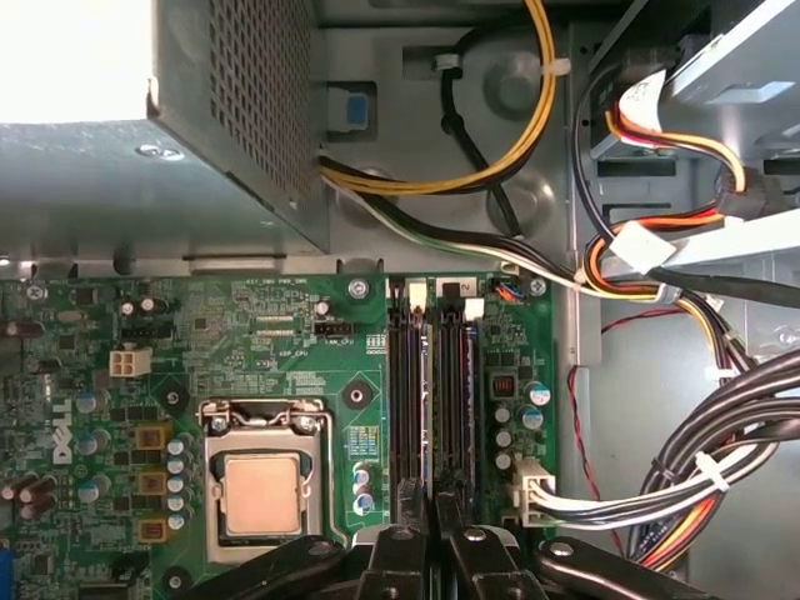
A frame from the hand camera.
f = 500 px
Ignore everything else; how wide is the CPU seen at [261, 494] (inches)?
roughly 1.2 inches
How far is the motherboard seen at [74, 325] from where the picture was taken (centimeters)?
That's 20.1 centimeters.
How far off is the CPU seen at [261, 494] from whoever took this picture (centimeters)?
Around 19.4 centimeters.
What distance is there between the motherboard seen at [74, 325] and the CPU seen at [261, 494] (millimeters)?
Roughly 103 millimeters in a straight line.
